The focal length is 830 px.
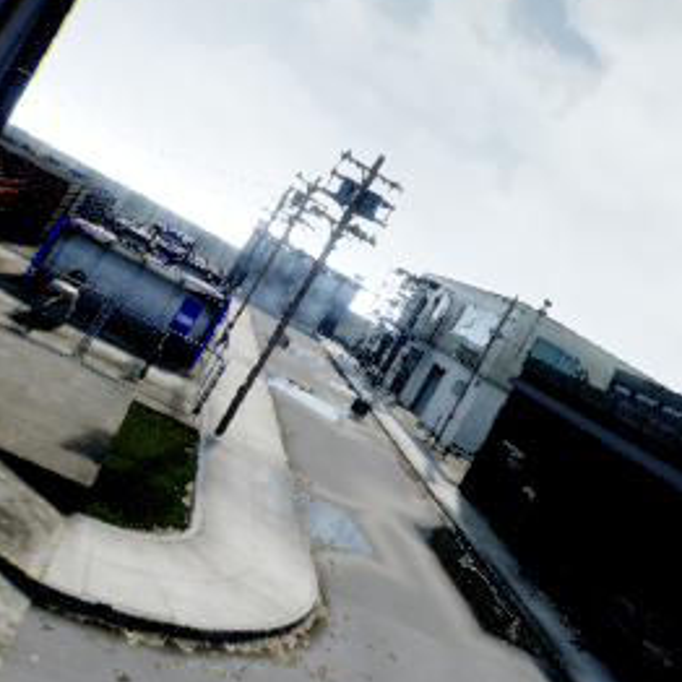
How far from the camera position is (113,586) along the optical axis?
47.6 feet

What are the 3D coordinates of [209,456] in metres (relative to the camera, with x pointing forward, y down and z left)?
(24.14, 3.04, 3.36)

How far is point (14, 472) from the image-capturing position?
1602 centimetres

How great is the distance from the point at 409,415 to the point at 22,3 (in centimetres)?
4327

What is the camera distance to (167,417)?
2606cm

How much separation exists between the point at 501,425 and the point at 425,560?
14.0 meters

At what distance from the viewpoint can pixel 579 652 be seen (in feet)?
80.0

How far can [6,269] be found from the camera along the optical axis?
3412 centimetres

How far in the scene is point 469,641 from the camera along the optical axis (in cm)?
2120

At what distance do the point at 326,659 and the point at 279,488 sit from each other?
871 centimetres

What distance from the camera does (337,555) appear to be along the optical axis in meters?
22.3

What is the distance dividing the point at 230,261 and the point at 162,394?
54115mm

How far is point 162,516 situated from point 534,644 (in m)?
11.5

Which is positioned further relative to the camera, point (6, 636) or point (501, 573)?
point (501, 573)

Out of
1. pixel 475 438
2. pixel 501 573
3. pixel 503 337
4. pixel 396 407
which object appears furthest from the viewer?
pixel 396 407

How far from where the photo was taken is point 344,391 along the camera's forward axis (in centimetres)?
5378

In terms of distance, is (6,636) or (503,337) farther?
(503,337)

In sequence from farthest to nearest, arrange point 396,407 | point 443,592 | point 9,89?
point 396,407
point 443,592
point 9,89

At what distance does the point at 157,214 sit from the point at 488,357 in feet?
143

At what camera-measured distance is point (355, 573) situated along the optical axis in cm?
2168

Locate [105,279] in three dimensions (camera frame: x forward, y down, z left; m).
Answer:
(33.10, -2.46, 8.53)

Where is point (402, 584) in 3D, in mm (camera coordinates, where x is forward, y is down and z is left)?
(22783, 6321, -1800)

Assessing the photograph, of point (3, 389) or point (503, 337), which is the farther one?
point (503, 337)
